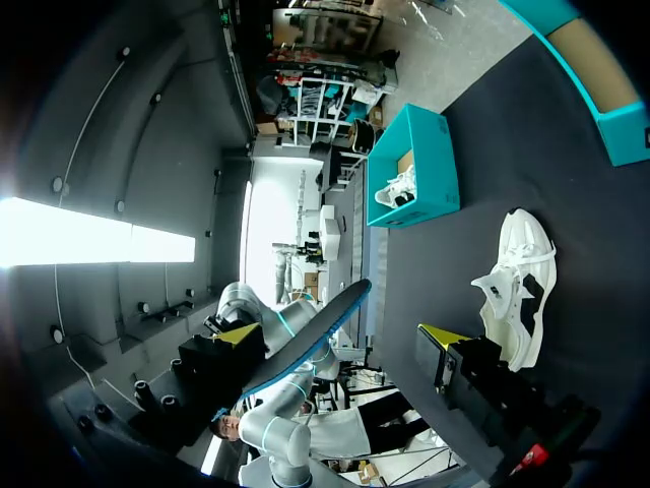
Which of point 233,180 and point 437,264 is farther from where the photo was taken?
point 233,180

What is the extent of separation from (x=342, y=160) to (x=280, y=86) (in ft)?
6.349

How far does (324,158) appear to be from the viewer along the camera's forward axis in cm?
445.5

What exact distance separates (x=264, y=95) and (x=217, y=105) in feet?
4.119

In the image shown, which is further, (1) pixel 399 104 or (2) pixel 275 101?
(2) pixel 275 101

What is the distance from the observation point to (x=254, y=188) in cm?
479.9

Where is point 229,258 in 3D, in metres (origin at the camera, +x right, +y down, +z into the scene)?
(-2.664, 0.205, 4.586)

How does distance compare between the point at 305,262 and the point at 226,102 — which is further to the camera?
the point at 305,262

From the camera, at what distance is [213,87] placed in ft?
7.627

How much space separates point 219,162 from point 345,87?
11.449 ft

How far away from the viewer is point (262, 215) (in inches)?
189.39

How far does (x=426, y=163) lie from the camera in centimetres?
46.1

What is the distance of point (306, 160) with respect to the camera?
481.6 cm

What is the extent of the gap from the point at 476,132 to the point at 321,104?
3.488 m

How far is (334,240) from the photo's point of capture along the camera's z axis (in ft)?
6.961

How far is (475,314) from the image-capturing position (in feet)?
1.330

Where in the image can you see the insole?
(314,330)

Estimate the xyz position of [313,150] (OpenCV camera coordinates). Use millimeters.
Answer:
(-620, -2215, 4389)
